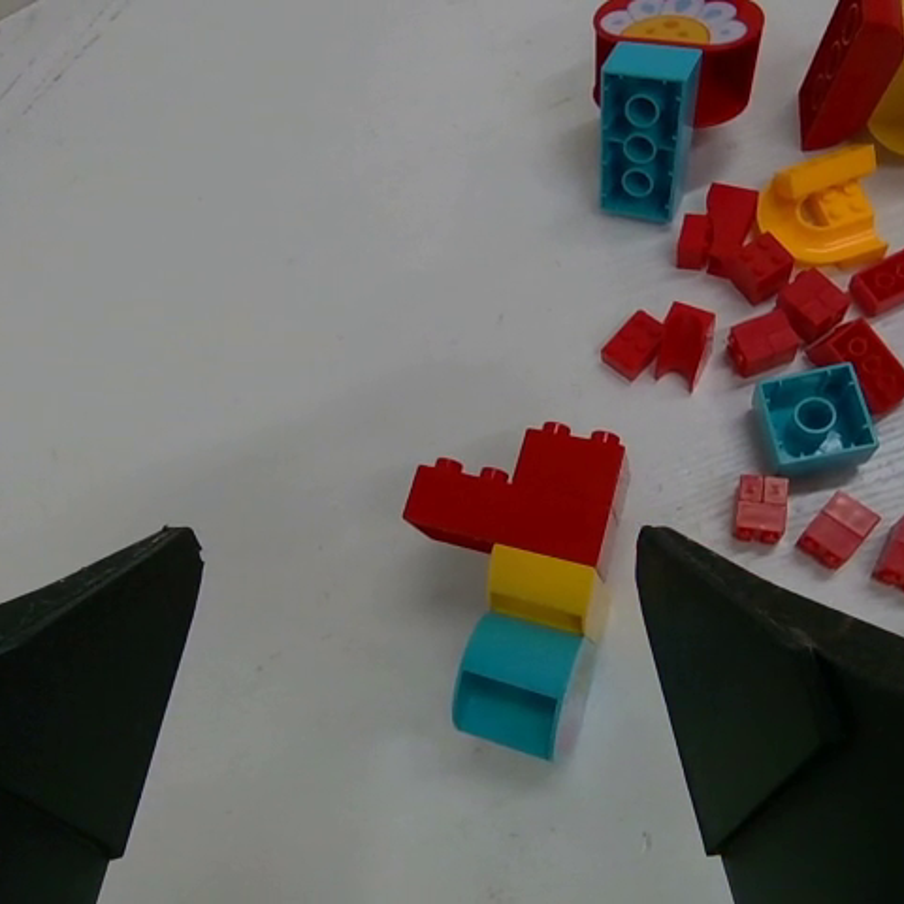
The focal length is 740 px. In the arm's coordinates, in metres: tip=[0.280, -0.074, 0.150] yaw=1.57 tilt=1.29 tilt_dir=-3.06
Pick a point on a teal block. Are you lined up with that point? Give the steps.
Teal block: at (524, 673)
Where the gripper would land if lowered vertically: (504, 615)
Error right in the image ≈ 0.007 m
Error up in the image ≈ -0.018 m
Image right, in the arm's axes = (cos(yaw), sin(yaw)) = (cos(1.57), sin(1.57)) = (0.001, 1.000)
Image up, in the arm's axes = (-sin(yaw), cos(yaw)) = (-1.000, 0.001)
Move = error right * image right + error up * image up = 0.007 * (0.001, 1.000) + (-0.018) * (-1.000, 0.001) = (0.018, 0.007) m
Target = tip + move = (0.280, -0.074) + (0.018, 0.007) = (0.298, -0.067) m
Length of the move = sqrt(0.018^2 + 0.007^2) = 0.019 m
Lined up (within 0.02 m)? 0.019 < 0.02, so yes
